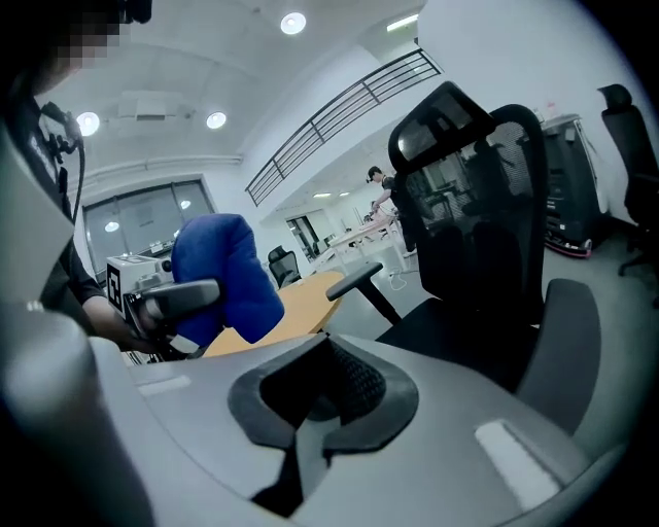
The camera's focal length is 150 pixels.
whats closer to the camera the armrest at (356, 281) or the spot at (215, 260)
spot at (215, 260)
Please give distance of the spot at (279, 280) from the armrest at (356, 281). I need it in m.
1.87
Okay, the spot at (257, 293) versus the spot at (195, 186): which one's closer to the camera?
spot at (257, 293)
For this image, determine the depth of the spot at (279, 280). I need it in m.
2.19
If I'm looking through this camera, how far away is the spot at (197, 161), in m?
3.33
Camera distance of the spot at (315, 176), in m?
3.73
